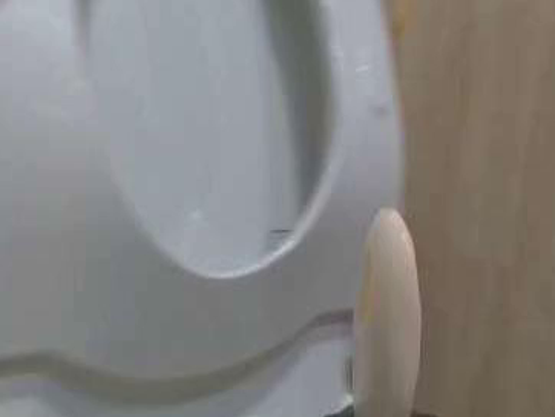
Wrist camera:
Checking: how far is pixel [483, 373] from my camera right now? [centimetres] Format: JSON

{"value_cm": 71.0}

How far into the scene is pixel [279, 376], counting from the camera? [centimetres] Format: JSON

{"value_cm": 44.4}

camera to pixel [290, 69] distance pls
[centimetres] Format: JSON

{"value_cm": 46.5}

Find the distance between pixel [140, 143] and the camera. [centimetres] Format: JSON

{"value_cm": 40.0}

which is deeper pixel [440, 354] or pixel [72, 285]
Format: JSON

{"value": "pixel [440, 354]"}

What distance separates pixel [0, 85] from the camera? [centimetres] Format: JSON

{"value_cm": 27.8}

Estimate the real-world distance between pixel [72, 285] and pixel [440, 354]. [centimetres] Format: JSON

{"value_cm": 61.2}

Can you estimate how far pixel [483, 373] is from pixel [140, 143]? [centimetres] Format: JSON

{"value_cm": 56.3}

